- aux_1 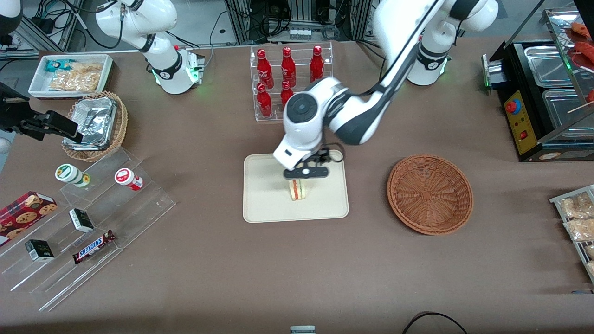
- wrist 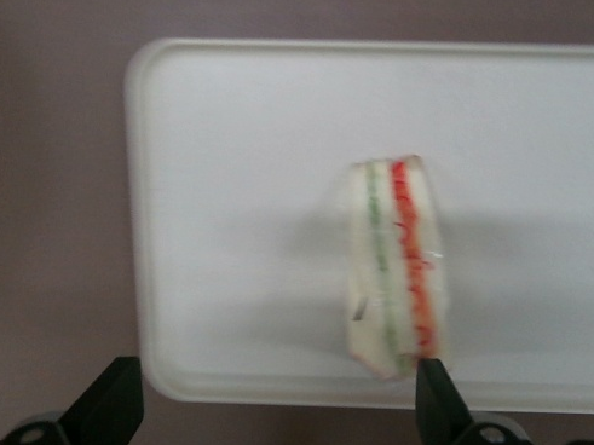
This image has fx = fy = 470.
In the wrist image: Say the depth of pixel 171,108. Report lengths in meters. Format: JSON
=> {"result_m": 0.323}
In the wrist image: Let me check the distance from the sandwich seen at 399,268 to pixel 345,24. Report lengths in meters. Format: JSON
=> {"result_m": 0.165}
